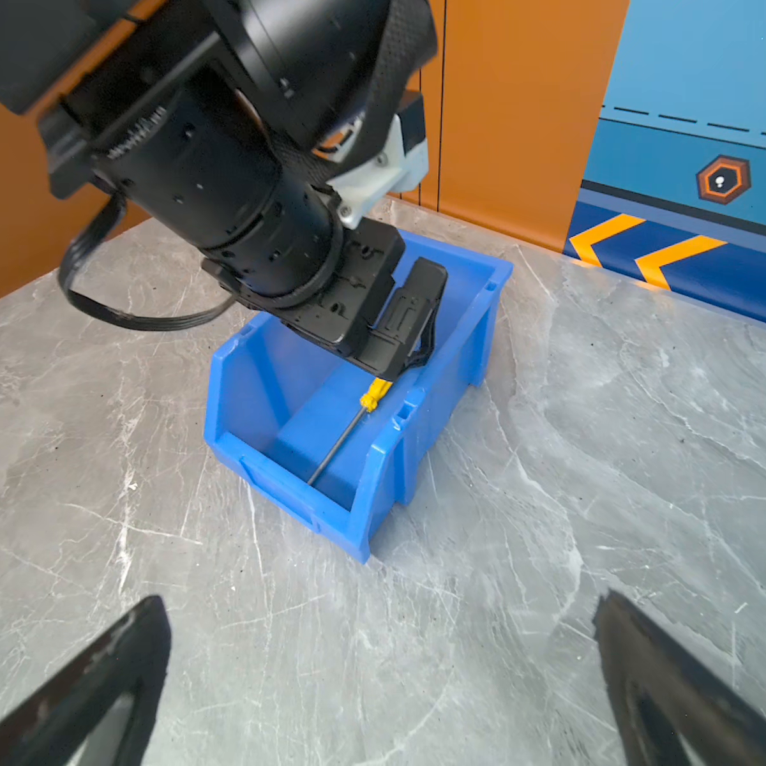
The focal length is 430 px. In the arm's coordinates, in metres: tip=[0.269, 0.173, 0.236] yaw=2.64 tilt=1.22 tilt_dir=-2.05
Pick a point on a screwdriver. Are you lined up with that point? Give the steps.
Screwdriver: at (373, 394)
Spot straight below the gripper: (403, 732)
Offset right in the picture ≈ -0.018 m
Offset up in the picture ≈ 0.243 m
Picture right, in the arm's axes = (cos(yaw), sin(yaw)) = (cos(2.64), sin(2.64)) = (-0.877, 0.481)
Picture up, in the arm's axes = (-sin(yaw), cos(yaw)) = (-0.481, -0.877)
Move = offset right * picture right + offset up * picture up = -0.018 * (-0.877, 0.481) + 0.243 * (-0.481, -0.877) = (-0.101, -0.222) m
Target = tip + move = (0.269, 0.173) + (-0.101, -0.222) = (0.168, -0.049) m
Length of the move = sqrt((-0.101)^2 + (-0.222)^2) = 0.244 m
Lined up (within 0.02 m)? 0.244 >= 0.02, so no
